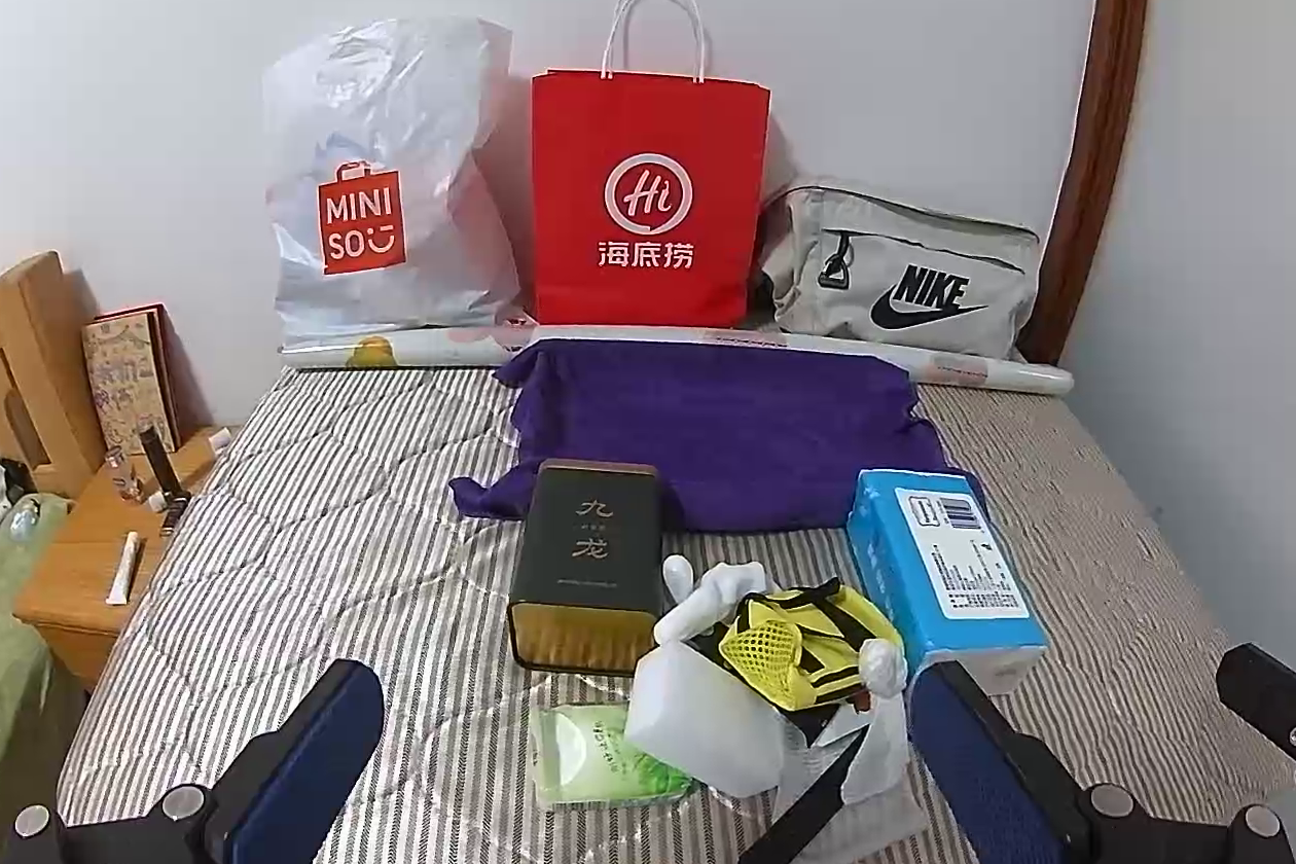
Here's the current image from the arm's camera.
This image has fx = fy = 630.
Query: To push the grey Nike bag seen at 907,276 off the nearer of the photo's left and right edges, which side of it do I poke, right or left?
Result: left
Query: A robot reported the paper roll as the less distant object compared with the green wipes pack seen at 604,759. Was that report accurate?
Result: no
Query: Suppose a toss meant for the paper roll hit the green wipes pack seen at 604,759 instead. Did it go wide to the right or left of the target, as seen by the camera?
Result: left
Query: Suppose a person claims the paper roll is farther from the lens than the blue tissue pack seen at 943,574. Is that person wrong or right?
Result: right
Query: Does the paper roll come after or before the image centre in a right-to-left scan?
Result: before
